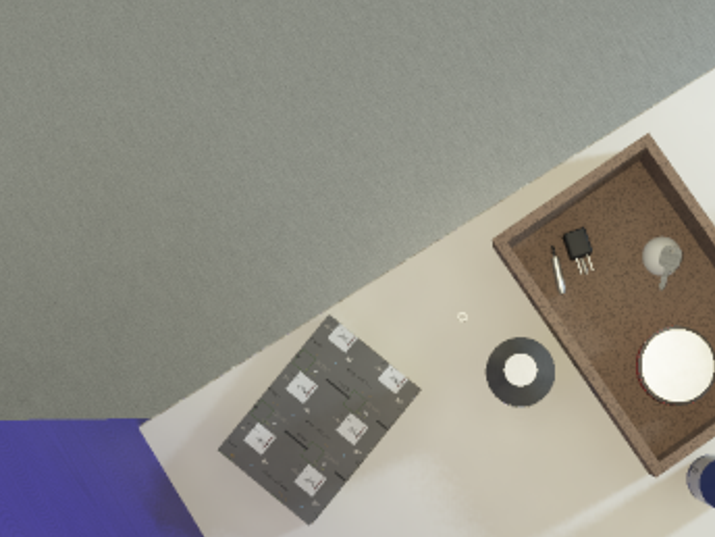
**Give me the range from the camera to pixel (258, 408). In meters, please. No need to be exact.**
1.4 meters

**How far away from the viewer does pixel (354, 404) sit? In meters, please. No need to be exact.**
1.4 meters

**Give me the depth of the bottle at (520, 371). In meters, please. No need to be exact.**
1.2 meters

**What's the range from the camera to pixel (283, 448)? In meters, please. No need to be exact.**
1.4 meters

